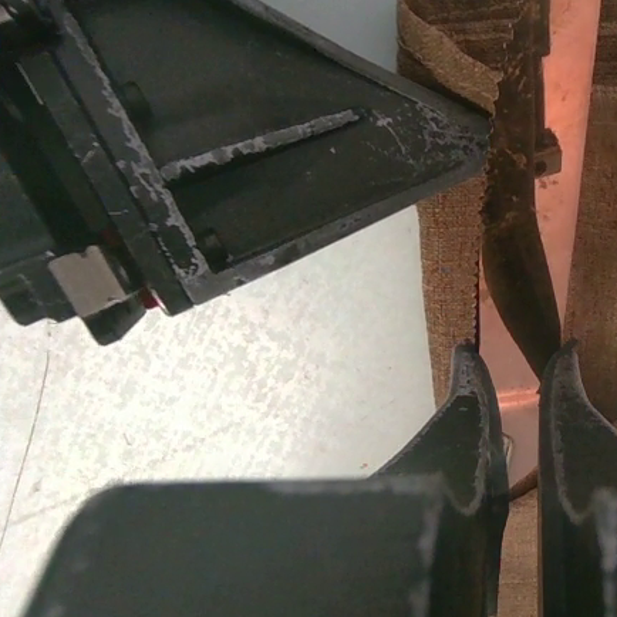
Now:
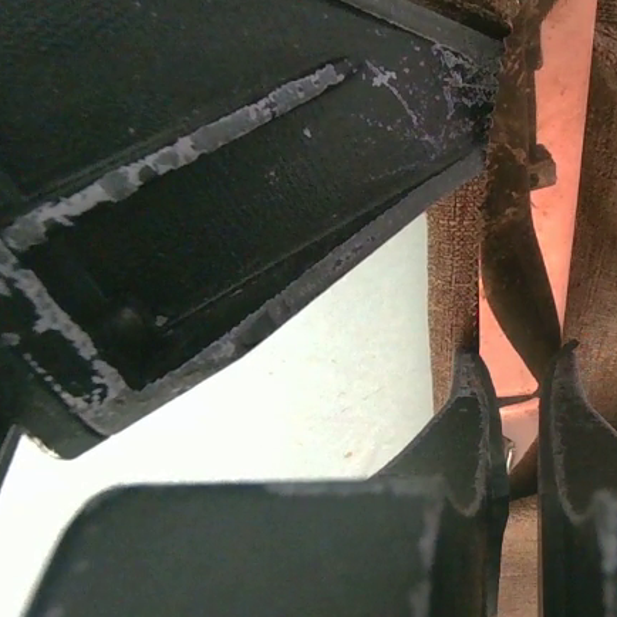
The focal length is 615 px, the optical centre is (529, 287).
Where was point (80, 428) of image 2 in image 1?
[179, 290]
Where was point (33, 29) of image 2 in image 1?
[198, 70]
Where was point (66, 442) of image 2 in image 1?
[170, 298]
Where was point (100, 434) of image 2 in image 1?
[189, 298]
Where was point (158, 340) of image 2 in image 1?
[237, 253]
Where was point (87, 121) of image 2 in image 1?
[217, 121]
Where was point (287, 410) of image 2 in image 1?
[318, 415]
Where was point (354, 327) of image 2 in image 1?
[376, 339]
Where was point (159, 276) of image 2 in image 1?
[243, 218]
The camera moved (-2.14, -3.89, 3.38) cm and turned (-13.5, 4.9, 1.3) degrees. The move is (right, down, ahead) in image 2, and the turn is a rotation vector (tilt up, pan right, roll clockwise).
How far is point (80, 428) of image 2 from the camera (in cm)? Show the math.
Match in image 1: (179, 290)
Lens distortion: too large to triangulate
Depth by eye ≈ 6.8 cm
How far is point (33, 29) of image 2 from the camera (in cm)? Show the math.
Match in image 1: (198, 70)
Lens distortion: too large to triangulate
Depth by eye ≈ 6.7 cm
